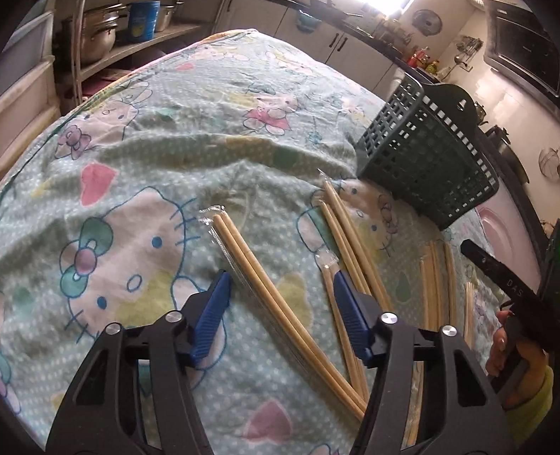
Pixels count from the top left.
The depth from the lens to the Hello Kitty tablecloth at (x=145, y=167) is 0.129 metres.
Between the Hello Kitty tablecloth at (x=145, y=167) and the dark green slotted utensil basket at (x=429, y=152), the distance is 0.257 metres.
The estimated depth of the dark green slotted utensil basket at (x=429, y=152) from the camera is 0.179 metres.
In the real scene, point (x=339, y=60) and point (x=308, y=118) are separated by 1.423 metres, point to point.
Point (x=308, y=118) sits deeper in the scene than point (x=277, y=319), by 0.128 metres.
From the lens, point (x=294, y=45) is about 1.108 metres away.
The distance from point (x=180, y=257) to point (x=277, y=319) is 0.064 metres.
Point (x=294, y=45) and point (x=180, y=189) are 1.572 metres apart.
